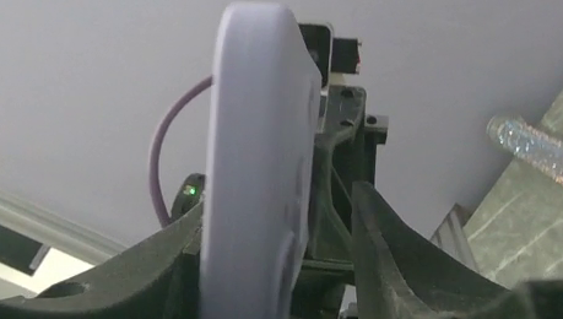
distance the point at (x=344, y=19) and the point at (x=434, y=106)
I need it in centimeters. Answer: 16.5cm
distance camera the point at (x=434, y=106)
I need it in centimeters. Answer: 68.2cm
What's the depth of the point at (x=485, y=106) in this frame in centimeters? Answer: 67.3cm
